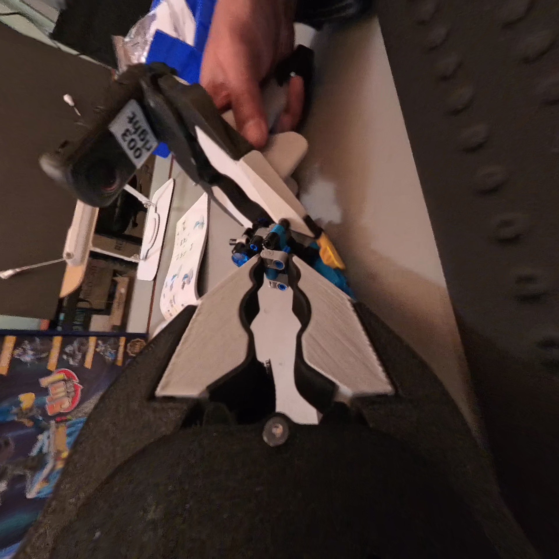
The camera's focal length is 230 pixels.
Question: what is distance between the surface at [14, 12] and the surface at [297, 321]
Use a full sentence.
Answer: A straight line from the surface at [14, 12] to the surface at [297, 321] would be 512.6 centimetres long.

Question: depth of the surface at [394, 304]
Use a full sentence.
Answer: The surface at [394, 304] is at a depth of 13.0 centimetres.

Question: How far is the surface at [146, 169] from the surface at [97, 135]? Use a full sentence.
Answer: Going straight from the surface at [146, 169] to the surface at [97, 135] covers 361.9 centimetres.

